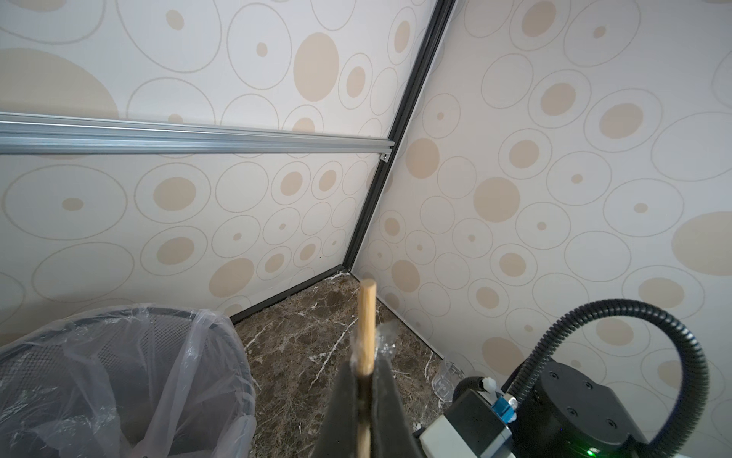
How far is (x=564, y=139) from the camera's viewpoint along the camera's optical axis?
0.534 meters

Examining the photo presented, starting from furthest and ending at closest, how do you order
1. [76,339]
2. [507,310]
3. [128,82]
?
[507,310] > [128,82] > [76,339]

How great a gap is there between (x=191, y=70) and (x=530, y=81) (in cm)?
63.2

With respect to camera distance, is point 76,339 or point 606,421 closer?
point 606,421

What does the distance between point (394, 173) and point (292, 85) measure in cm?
41.6

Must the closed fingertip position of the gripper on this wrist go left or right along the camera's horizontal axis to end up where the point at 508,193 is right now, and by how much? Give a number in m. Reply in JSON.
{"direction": "right", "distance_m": 0.349}

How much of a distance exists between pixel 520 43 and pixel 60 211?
83.0 cm

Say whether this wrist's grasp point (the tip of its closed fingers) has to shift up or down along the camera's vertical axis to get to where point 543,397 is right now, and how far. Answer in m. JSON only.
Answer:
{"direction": "down", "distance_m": 0.070}

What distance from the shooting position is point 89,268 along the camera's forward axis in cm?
37.6

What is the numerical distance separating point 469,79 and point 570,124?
0.236 m

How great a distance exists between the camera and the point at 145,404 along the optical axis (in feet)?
1.112

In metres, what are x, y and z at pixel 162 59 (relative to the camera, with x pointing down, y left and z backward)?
(-0.193, 0.244, -0.312)

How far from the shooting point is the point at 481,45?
0.592 metres

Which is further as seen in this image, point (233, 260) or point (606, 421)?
point (233, 260)

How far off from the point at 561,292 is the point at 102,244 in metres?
0.873

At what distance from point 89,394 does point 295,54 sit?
0.509 meters

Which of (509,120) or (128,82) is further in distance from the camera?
(509,120)

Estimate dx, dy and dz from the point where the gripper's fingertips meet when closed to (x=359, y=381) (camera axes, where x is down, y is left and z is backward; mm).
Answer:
(-5, 1, 13)

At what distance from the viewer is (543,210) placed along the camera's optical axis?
0.581 meters

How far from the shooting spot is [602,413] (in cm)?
19.1

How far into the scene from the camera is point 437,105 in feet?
2.229

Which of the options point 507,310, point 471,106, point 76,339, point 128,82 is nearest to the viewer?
point 76,339

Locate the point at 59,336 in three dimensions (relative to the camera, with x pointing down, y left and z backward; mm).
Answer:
(100, 303, -255)

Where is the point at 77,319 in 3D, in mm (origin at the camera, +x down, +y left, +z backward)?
(88, 297, -266)

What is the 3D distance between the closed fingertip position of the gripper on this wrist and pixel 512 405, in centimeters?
14.1

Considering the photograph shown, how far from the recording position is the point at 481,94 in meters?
0.611

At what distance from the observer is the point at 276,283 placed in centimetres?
73.6
